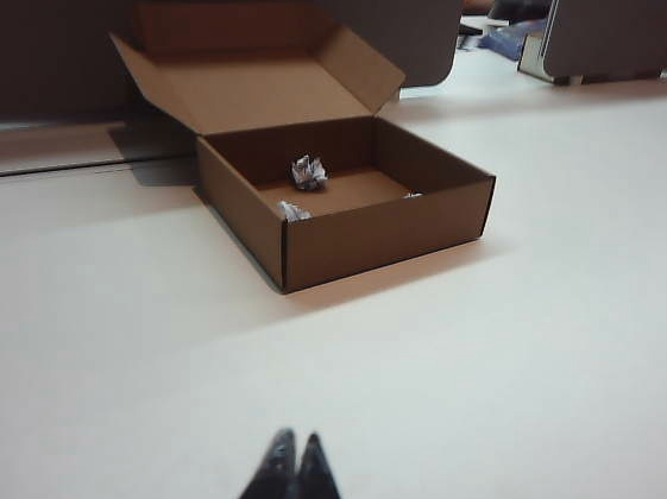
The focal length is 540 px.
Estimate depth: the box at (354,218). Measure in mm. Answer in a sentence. In this image, the depth of the box at (354,218) is roughly 405 mm.
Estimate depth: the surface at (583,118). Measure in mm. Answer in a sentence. In this image, the depth of the surface at (583,118) is roughly 834 mm.
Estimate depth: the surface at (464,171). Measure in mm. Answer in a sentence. In this image, the depth of the surface at (464,171) is roughly 497 mm.
